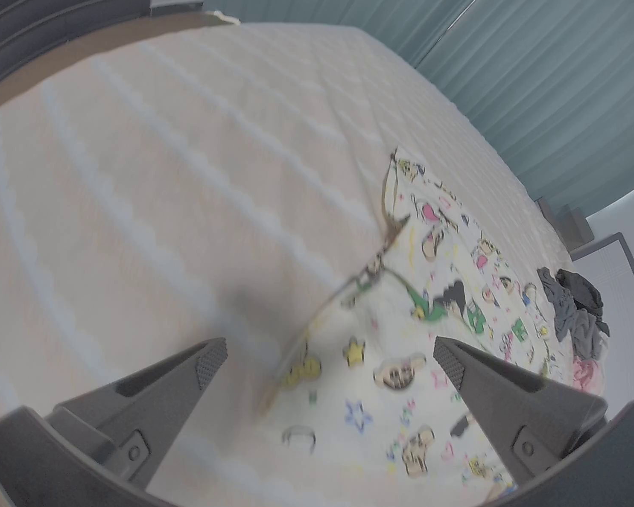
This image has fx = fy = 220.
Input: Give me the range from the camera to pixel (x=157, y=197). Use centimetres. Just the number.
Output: 14.2
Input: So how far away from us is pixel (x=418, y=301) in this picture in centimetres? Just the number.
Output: 20.2
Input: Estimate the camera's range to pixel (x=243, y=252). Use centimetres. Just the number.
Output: 15.8
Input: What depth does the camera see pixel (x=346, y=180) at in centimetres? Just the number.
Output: 22.8
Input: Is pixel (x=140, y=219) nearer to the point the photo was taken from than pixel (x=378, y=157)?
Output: Yep
